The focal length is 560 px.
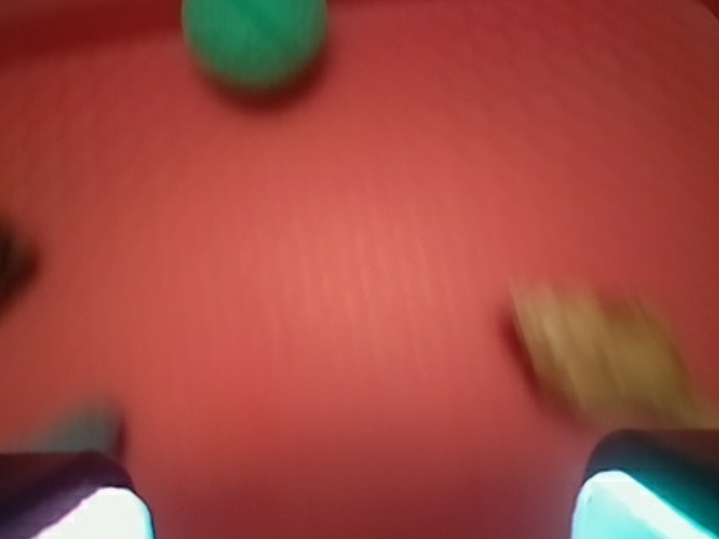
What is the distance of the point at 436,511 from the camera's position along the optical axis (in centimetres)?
16.8

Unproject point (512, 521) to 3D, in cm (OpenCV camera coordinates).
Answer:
(4.8, 7.8, 16.9)

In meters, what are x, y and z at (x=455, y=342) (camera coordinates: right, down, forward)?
(0.031, 0.023, 0.178)

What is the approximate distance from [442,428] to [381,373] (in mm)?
26

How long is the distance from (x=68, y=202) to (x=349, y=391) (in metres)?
0.11

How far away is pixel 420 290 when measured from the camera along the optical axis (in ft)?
0.59

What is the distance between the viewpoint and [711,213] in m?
0.19

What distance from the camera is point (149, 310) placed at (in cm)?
17.6

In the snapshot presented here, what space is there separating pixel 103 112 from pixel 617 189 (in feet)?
0.58

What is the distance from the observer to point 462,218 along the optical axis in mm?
185

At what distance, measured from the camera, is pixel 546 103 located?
0.631 feet

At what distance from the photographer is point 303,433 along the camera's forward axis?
171 millimetres

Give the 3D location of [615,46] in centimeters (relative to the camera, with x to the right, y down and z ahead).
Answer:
(9.1, -7.9, 19.7)

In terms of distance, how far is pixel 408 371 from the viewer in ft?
0.58

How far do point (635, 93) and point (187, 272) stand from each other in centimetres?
16.5

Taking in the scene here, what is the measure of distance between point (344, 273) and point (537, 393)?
0.238 ft

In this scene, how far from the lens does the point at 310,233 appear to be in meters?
0.18

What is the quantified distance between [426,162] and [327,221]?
3.9 centimetres
